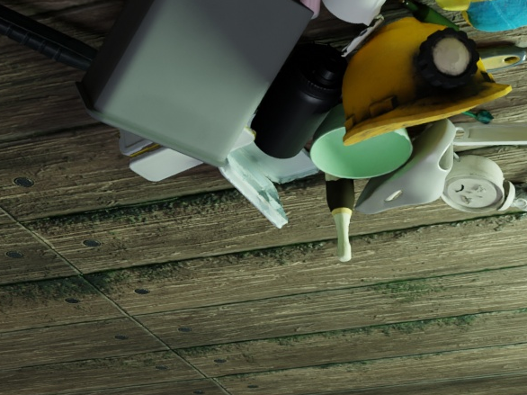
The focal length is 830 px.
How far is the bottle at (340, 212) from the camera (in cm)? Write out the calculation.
Opposite edges: (339, 178), (345, 262)
Real size across the view ≈ 13.3 cm
Size in pixels = √((345 - 339)² + (262 - 178)²) = 84 px
Distance = focal length × real size / size in pixels = 830 × 13.3 / 84 = 131.4 cm
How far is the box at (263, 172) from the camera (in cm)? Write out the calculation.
Opposite edges: (219, 168), (287, 214)
Real size across the view ≈ 12.9 cm
Size in pixels = √((287 - 219)² + (214 - 168)²) = 82 px
Distance = focal length × real size / size in pixels = 830 × 12.9 / 82 = 130.6 cm
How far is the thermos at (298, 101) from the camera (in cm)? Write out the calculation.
Opposite edges: (335, 48), (267, 155)
Real size across the view ≈ 17.6 cm
Size in pixels = √((335 - 267)² + (155 - 48)²) = 127 px
Distance = focal length × real size / size in pixels = 830 × 17.6 / 127 = 115.0 cm
